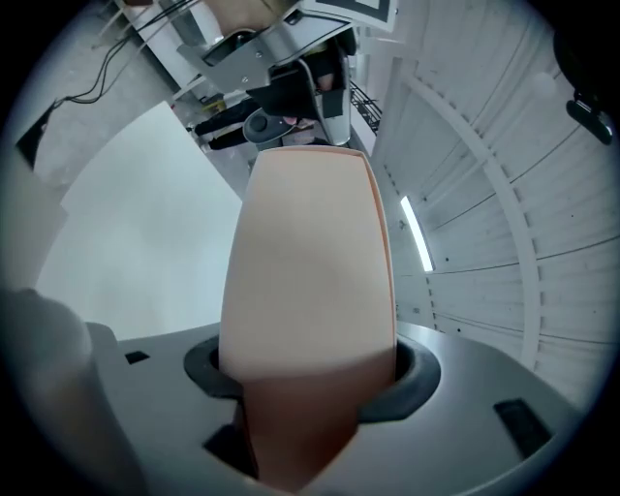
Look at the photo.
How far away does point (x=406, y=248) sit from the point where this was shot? 3.01m
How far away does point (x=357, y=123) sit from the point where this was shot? 3.26m
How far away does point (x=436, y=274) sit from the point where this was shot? 2.08m
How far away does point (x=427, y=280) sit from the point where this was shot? 2.35m
